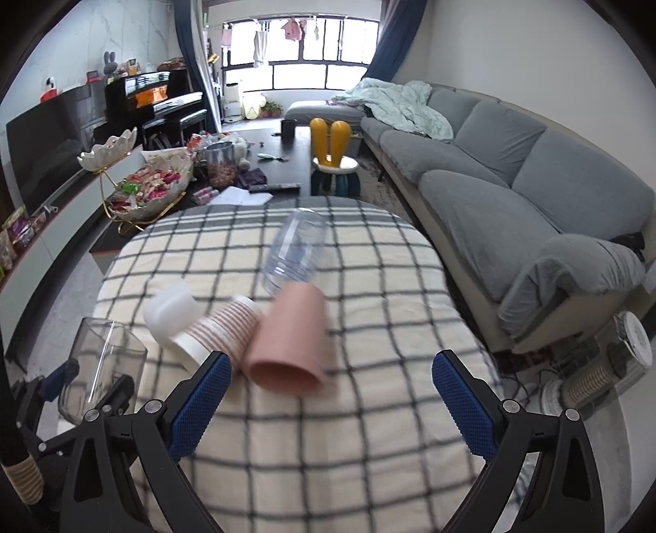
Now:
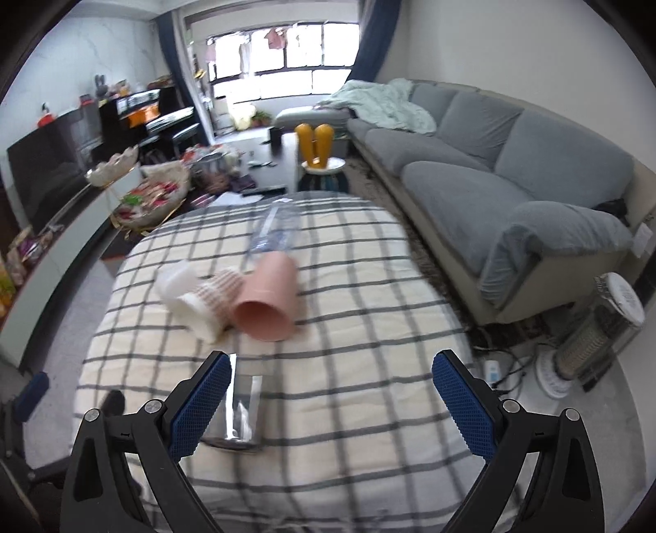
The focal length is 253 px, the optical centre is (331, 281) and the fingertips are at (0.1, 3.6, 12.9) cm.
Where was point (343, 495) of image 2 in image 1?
out of view
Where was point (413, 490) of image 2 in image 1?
out of view
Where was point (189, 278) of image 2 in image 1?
[187, 308]
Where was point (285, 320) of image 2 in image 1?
[313, 379]
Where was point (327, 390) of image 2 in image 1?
[360, 460]
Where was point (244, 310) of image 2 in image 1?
[261, 369]
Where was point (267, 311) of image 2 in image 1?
[291, 371]
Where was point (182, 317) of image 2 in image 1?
[177, 355]
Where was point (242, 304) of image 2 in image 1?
[259, 362]
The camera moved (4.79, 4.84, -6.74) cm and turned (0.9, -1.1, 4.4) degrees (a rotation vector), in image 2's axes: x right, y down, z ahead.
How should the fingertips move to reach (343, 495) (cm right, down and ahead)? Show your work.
Same point in image 1: out of view, so can't triangulate
Depth by eye ≈ 17.6 cm
Right of the camera ≈ 1.2 cm
Down from the camera ≈ 20.2 cm
From the fingertips = (right, down, depth) - fingertips = (1.2, 20.2, 17.6) - (0.1, 3.6, 12.9) = (1.1, 16.6, 4.7) cm
Between the fingers? no
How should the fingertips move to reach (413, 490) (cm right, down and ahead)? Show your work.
Same point in image 1: out of view, so can't triangulate
Depth by eye ≈ 17.5 cm
Right of the camera ≈ 8.0 cm
Down from the camera ≈ 20.4 cm
From the fingertips = (right, down, depth) - fingertips = (8.0, 20.4, 17.5) - (0.1, 3.6, 12.9) = (7.9, 16.8, 4.6) cm
Between the fingers? no
